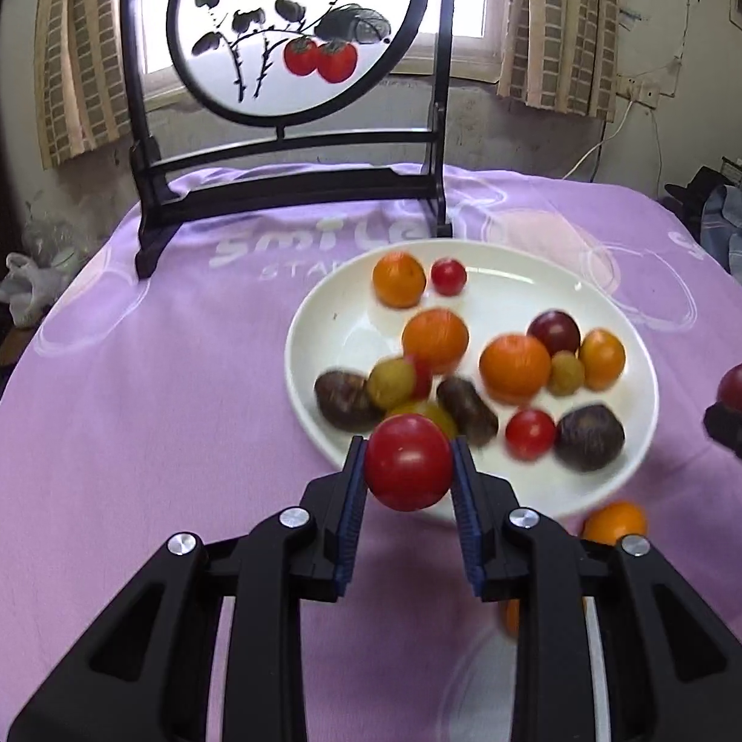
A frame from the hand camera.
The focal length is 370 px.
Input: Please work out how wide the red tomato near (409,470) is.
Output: 1.0 in
